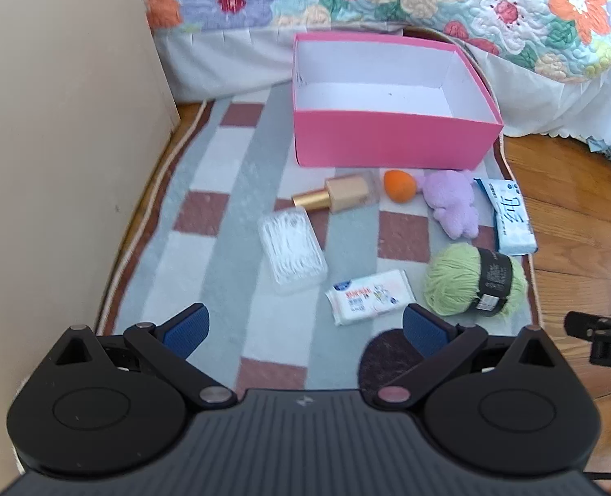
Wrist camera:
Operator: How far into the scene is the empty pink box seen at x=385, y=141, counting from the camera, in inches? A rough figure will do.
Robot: Roughly 15 in.
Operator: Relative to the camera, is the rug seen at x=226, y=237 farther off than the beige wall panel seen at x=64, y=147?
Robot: yes
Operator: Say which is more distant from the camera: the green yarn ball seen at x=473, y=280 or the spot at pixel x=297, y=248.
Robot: The spot at pixel x=297, y=248, it's more distant.
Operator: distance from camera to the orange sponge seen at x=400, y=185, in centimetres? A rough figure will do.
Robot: Maybe 38 cm.
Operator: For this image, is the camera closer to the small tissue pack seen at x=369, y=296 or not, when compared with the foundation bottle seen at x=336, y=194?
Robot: yes
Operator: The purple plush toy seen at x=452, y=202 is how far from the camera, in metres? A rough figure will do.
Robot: Estimated at 0.36 m.
